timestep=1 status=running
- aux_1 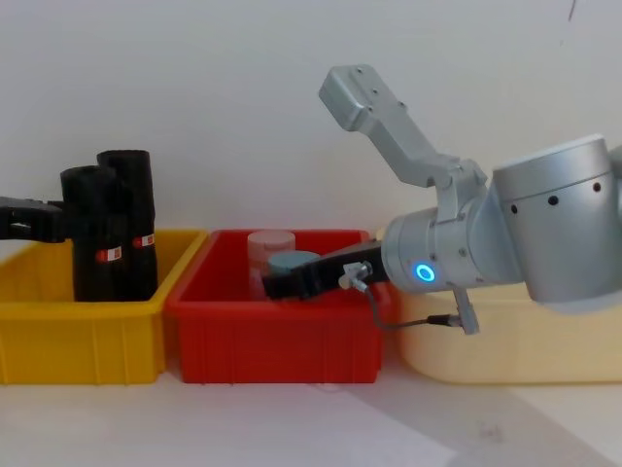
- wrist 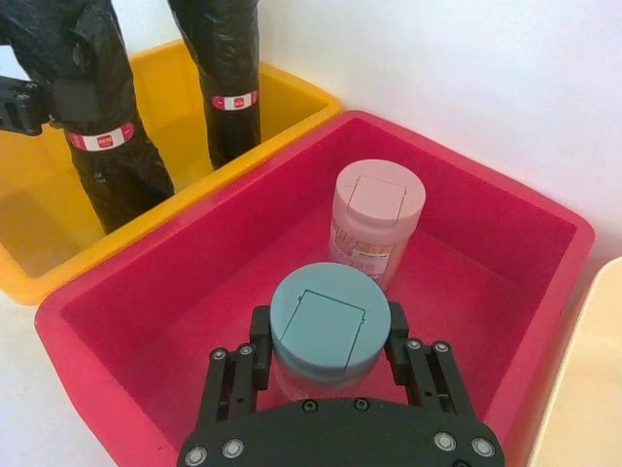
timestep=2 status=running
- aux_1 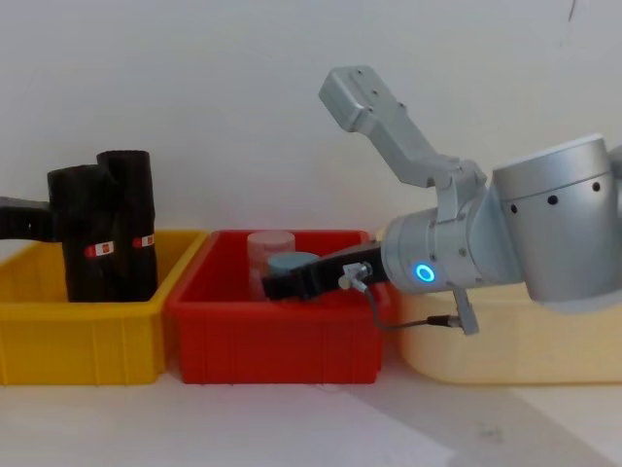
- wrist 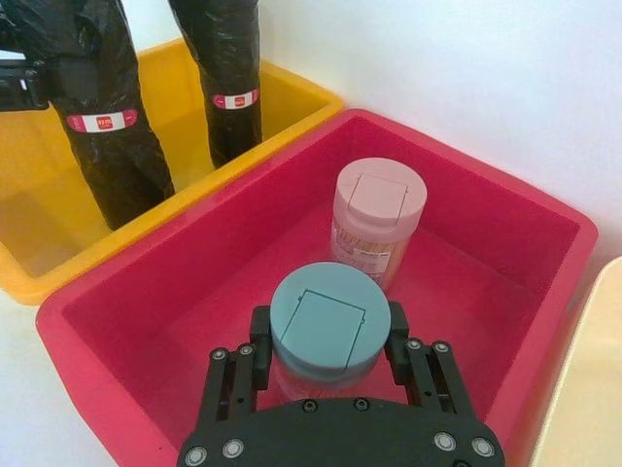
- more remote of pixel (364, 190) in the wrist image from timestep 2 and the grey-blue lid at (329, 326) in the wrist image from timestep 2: pixel (364, 190) in the wrist image from timestep 2
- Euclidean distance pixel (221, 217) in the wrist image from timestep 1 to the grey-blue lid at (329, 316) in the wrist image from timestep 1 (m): 0.098
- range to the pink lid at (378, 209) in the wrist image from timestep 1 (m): 0.200
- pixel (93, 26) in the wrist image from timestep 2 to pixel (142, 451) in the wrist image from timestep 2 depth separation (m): 0.042
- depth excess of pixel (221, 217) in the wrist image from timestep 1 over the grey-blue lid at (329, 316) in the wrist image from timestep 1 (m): 0.066
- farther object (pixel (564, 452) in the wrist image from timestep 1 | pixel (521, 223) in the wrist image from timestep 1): pixel (521, 223) in the wrist image from timestep 1
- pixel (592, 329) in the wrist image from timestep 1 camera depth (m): 0.234
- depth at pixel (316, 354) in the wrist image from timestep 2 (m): 0.143
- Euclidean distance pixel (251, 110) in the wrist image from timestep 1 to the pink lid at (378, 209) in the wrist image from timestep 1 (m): 0.141
